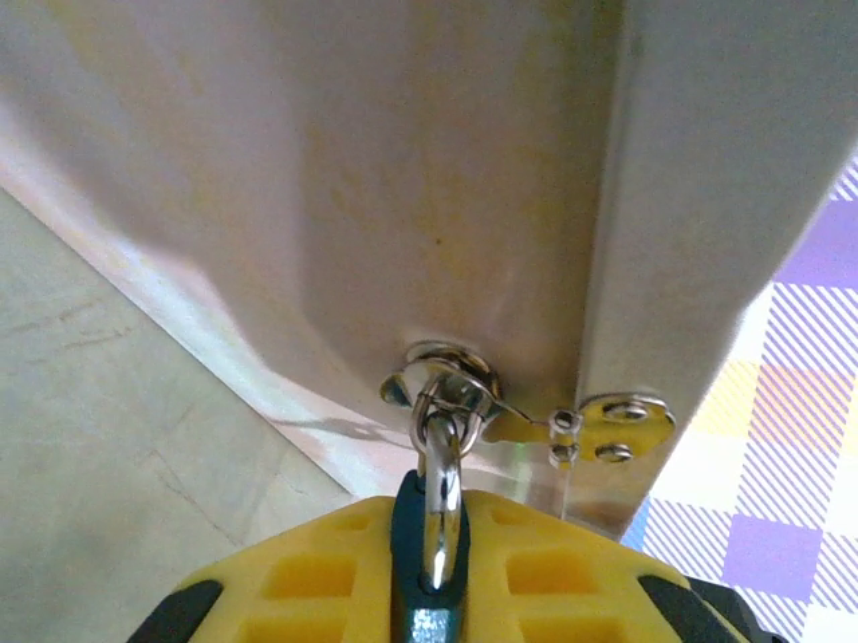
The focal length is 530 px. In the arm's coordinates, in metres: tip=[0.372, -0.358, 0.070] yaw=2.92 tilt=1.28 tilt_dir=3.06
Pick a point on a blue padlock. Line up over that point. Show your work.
Blue padlock: pixel (439, 515)
Spot straight below the gripper: (197, 476)
Offset right in the picture ≈ -0.019 m, ignoring height (the point only appears right of the landing spot because of the viewpoint)
Offset up in the picture ≈ 0.018 m, ignoring height (the point only appears below the landing spot because of the viewpoint)
Picture right, in the arm's axes = (cos(yaw), sin(yaw)) = (cos(2.92), sin(2.92)) = (-0.976, 0.220)
Picture up, in the arm's axes = (-sin(yaw), cos(yaw)) = (-0.220, -0.976)
Move = offset right × picture right + offset up × picture up = -0.019 × (-0.976, 0.220) + 0.018 × (-0.220, -0.976) = (0.015, -0.022) m
Goal = tip + move = (0.372, -0.358) + (0.015, -0.022) = (0.387, -0.380) m
Distance to move = √(0.015² + (-0.022)²) = 0.027 m
Lined up to begin with (within 0.02 m)? 0.027 ≥ 0.02, so no
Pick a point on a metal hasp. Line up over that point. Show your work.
Metal hasp: pixel (456, 389)
Spot straight below the gripper: (197, 476)
Offset right in the picture ≈ -0.010 m, ignoring height (the point only appears right of the landing spot because of the viewpoint)
Offset up in the picture ≈ 0.032 m
Picture right, in the arm's axes = (cos(yaw), sin(yaw)) = (cos(2.92), sin(2.92)) = (-0.976, 0.220)
Picture up, in the arm's axes = (-sin(yaw), cos(yaw)) = (-0.220, -0.976)
Move = offset right × picture right + offset up × picture up = -0.010 × (-0.976, 0.220) + 0.032 × (-0.220, -0.976) = (0.003, -0.033) m
Goal = tip + move = (0.372, -0.358) + (0.003, -0.033) = (0.375, -0.391) m
Distance to move = √(0.003² + (-0.033)²) = 0.033 m
Lined up to begin with (within 0.02 m)? 0.033 ≥ 0.02, so no
